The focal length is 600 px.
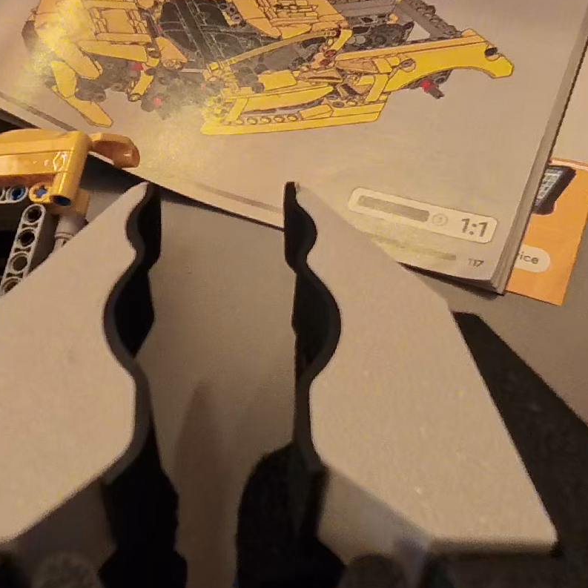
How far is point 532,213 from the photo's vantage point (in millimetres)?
192

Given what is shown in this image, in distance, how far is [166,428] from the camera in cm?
17.9

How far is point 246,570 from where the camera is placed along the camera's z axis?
0.159 meters

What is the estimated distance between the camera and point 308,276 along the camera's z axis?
104 millimetres

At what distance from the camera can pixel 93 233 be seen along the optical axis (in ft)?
0.359
